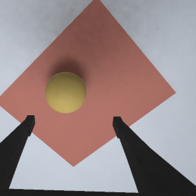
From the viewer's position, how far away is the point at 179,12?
25.9 cm

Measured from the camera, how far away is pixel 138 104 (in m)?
0.32

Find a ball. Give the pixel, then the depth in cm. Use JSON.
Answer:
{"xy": [65, 92], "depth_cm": 21.5}

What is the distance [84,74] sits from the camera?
0.902 ft

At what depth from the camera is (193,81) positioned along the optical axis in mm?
314

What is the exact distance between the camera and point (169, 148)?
37.3 cm

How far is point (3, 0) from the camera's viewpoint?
0.21m

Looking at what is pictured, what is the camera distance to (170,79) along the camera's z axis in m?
0.31

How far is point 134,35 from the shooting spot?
26.2 cm
